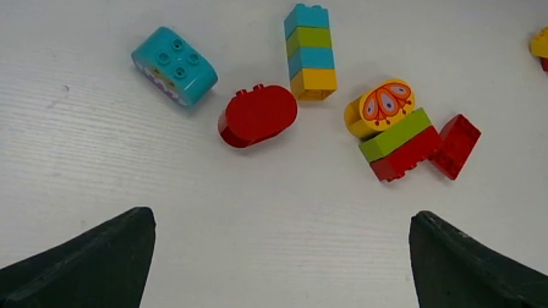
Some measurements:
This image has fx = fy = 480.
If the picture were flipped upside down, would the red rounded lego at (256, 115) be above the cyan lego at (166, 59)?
Yes.

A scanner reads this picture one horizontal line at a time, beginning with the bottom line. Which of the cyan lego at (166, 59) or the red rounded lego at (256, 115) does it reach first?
The red rounded lego.

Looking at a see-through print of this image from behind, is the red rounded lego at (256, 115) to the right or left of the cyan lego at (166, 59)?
Left.

